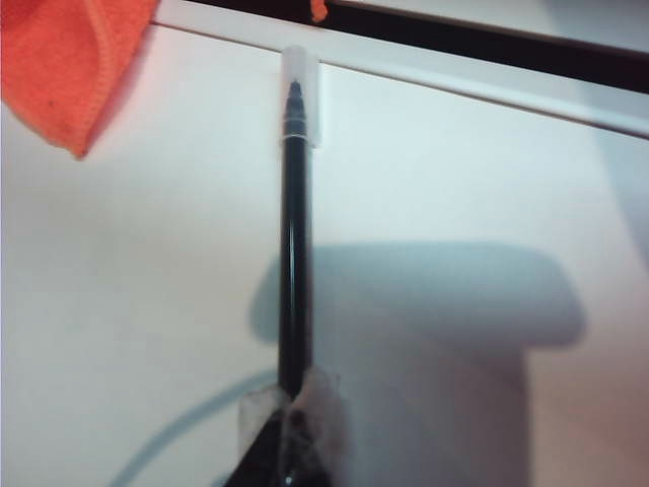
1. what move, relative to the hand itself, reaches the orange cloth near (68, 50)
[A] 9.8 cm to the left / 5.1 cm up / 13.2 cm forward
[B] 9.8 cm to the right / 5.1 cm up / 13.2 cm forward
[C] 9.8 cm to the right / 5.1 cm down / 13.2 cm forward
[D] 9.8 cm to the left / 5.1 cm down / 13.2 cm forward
[A] 9.8 cm to the left / 5.1 cm up / 13.2 cm forward
